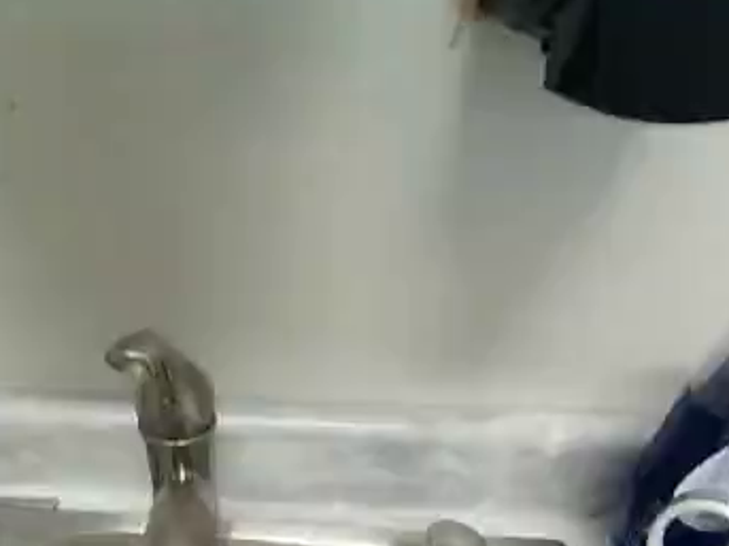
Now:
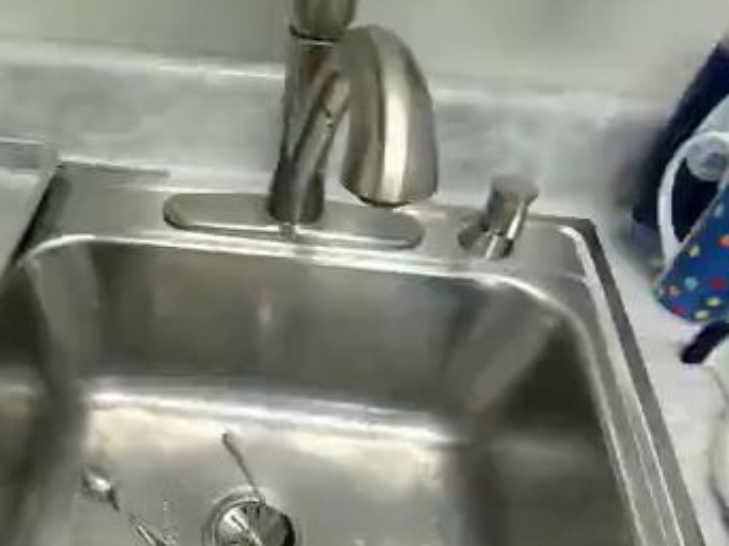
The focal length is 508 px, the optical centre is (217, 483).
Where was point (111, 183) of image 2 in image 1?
out of view
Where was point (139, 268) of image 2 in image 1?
out of view
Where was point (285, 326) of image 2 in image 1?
out of view
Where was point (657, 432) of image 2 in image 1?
out of view
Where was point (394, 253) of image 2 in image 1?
out of view
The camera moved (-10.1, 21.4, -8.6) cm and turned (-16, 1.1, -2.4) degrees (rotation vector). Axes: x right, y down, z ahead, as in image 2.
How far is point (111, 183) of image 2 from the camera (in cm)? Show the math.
Same point in image 1: out of view, so can't triangulate
Estimated depth ≈ 53.4 cm
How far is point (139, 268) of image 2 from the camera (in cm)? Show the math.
Same point in image 1: out of view, so can't triangulate
Estimated depth ≈ 52.0 cm
